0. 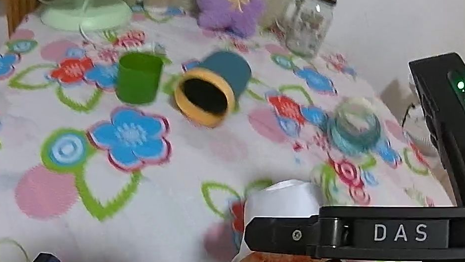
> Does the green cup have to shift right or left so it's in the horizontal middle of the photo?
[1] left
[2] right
[2]
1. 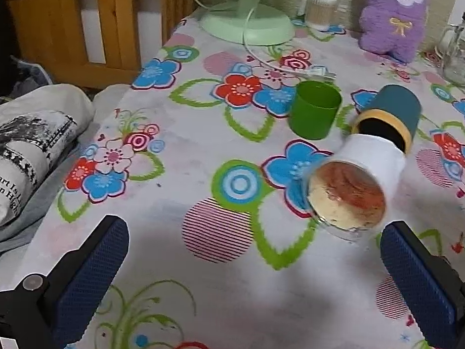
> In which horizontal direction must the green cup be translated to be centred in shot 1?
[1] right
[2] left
[2]
